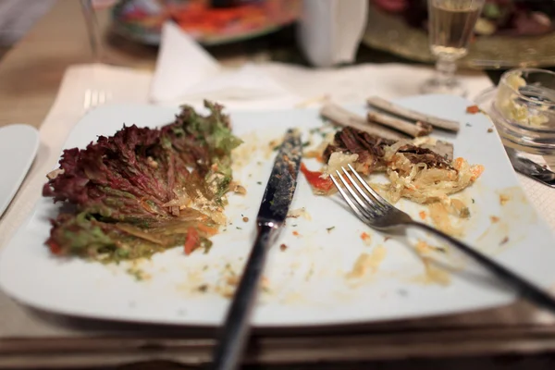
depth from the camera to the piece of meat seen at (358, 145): 16.9 inches
